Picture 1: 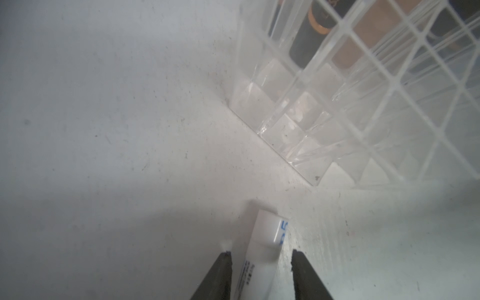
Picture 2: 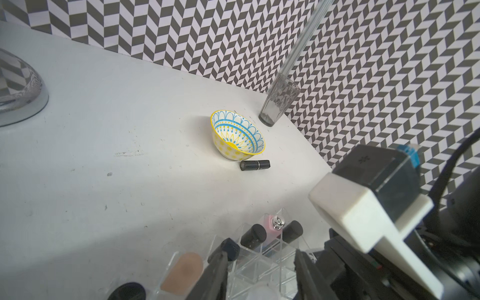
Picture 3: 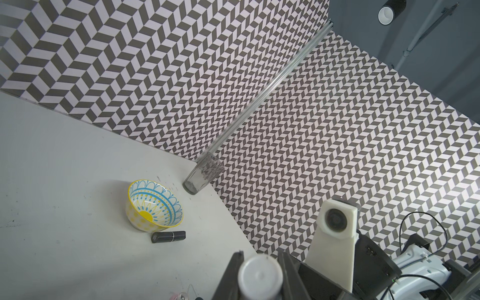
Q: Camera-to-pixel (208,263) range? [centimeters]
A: Roughly 43.6 cm from the viewpoint.
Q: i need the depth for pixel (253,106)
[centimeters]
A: Somewhere near 86.2 cm.
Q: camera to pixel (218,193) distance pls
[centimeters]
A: 83.4 cm from the camera.
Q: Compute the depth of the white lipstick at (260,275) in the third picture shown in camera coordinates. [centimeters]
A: Approximately 7.5 cm.
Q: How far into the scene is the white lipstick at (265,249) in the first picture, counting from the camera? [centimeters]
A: Around 9.7 cm.
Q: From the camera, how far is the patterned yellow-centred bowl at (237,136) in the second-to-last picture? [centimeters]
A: The depth is 39.6 cm.
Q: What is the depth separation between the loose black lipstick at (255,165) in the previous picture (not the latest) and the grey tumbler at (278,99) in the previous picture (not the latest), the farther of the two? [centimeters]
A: Close to 14.3 cm.
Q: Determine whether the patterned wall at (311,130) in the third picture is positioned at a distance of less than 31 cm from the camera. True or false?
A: false
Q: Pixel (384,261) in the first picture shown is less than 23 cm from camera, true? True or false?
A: true
